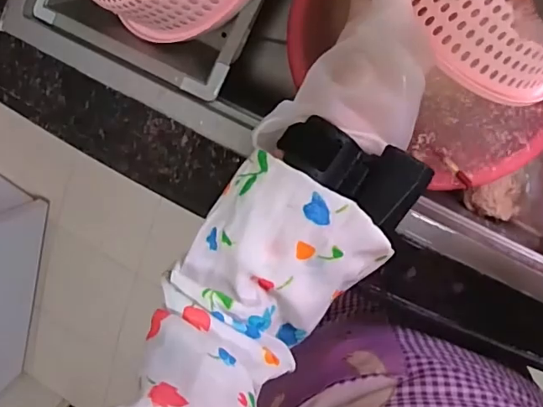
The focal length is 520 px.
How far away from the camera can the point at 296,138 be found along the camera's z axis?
0.331 meters

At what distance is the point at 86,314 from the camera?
5.030ft

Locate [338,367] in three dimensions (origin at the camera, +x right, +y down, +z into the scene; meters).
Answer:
(0.053, 0.141, 0.426)

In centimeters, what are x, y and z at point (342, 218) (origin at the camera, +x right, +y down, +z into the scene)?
(4.3, 0.9, 30.6)

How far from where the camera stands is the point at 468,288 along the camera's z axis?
1.501ft

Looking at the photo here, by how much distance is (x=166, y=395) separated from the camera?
0.800 feet

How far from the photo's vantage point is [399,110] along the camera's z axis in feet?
1.085

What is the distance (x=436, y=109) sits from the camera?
20.35 inches

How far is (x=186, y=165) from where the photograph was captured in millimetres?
490

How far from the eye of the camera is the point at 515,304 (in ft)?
1.481

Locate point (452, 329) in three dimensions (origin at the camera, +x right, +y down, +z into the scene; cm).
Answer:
(17.5, 12.5, 47.4)

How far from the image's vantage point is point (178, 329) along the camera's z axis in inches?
11.46
